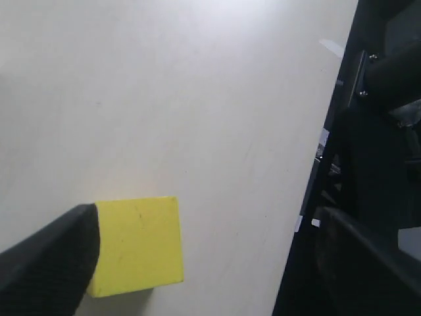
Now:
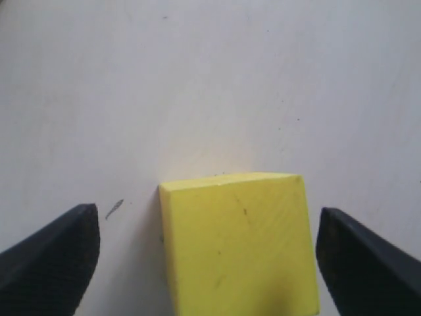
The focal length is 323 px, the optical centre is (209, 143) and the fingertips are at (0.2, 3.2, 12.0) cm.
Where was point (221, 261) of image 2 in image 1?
[123, 246]
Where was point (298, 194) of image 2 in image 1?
[173, 207]
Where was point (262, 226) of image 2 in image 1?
[150, 225]
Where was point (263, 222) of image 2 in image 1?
[151, 223]
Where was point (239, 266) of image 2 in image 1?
[135, 249]
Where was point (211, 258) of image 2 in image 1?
[117, 243]
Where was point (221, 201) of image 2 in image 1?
[126, 209]
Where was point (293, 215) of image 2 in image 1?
[169, 219]
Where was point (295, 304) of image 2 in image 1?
[168, 274]
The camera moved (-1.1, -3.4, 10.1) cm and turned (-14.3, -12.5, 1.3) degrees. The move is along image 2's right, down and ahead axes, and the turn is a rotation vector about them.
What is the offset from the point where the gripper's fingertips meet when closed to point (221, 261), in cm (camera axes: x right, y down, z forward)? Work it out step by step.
In image 1: (123, 246)
Lens distortion: small
Corrected for the turn = (123, 246) rotated by (14.3, 12.5, -1.3) degrees = (199, 161)
Shift in y = 161 - 261 = -100 px
Pixels from centre = 161 - 143 = 18 px
Depth = (focal length · move down - pixels from centre · move ahead) / shift = (323 · (-3.4) - 18 · 10.1) / (-100) = (-1098.2 - 181.8) / (-100) = -1280 / (-100) = 12.8 cm
Right of the camera = (x - centre x) · depth / focal length = (221 - 209) · 12.8 / 323 = 0.5 cm
Down from the camera = (y - centre y) · depth / focal length = (261 - 143) · 12.8 / 323 = 4.7 cm
From the fingertips = (right, down, depth) - fingertips = (0.5, 4.7, 12.8) - (0.2, 3.2, 12.0) = (0.3, 1.5, 0.8) cm
Between the fingers? maybe
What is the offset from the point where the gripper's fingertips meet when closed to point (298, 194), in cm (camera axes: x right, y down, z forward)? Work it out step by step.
In image 1: (173, 207)
Lens distortion: small
Corrected for the turn = (173, 207) rotated by (14.3, 12.5, -1.3) degrees = (245, 125)
Shift in y = 125 - 194 = -69 px
Pixels from centre = 125 - 143 = -18 px
Depth = (focal length · move down - pixels from centre · move ahead) / shift = (323 · (-3.4) - (-18) · 10.1) / (-69) = (-1098.2 - (-181.8)) / (-69) = -916.4 / (-69) = 13.3 cm
Right of the camera = (x - centre x) · depth / focal length = (298 - 209) · 13.3 / 323 = 3.7 cm
Down from the camera = (y - centre y) · depth / focal length = (194 - 143) · 13.3 / 323 = 2.1 cm
From the fingertips = (right, down, depth) - fingertips = (3.7, 2.1, 13.3) - (0.2, 3.2, 12.0) = (3.5, -1.1, 1.3) cm
Between the fingers? no
